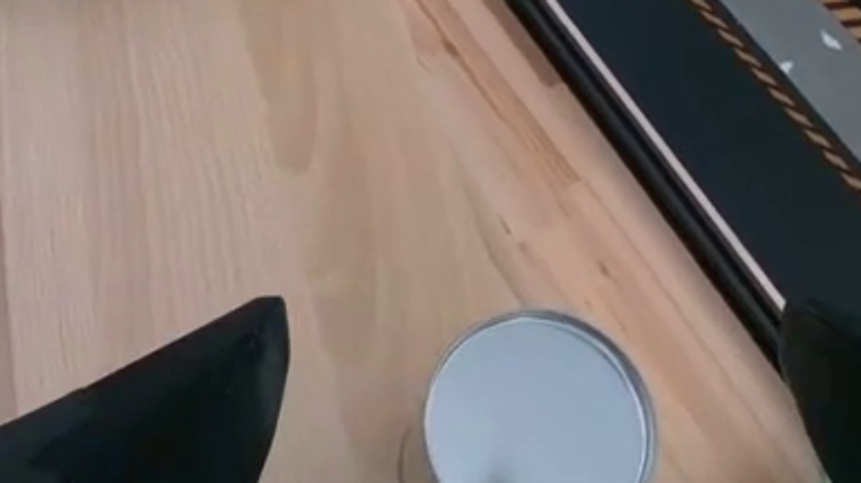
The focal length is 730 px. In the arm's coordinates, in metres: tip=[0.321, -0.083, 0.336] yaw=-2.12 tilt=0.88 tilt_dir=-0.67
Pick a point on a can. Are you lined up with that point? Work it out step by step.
Can: pixel (531, 441)
Spot straight below the gripper: (462, 449)
Error right in the picture ≈ 0.020 m
Error up in the picture ≈ 0.003 m
Picture right, in the arm's axes = (cos(yaw), sin(yaw)) = (cos(-2.12), sin(-2.12)) = (-0.522, -0.853)
Picture up, in the arm's axes = (-sin(yaw), cos(yaw)) = (0.853, -0.522)
Move = error right × picture right + error up × picture up = 0.020 × (-0.522, -0.853) + 0.003 × (0.853, -0.522) = (-0.008, -0.019) m
Target = tip + move = (0.321, -0.083) + (-0.008, -0.019) = (0.313, -0.102) m
Distance to move = √((-0.008)² + (-0.019)²) = 0.021 m
Lined up (within 0.02 m)? 0.021 ≥ 0.02, so no
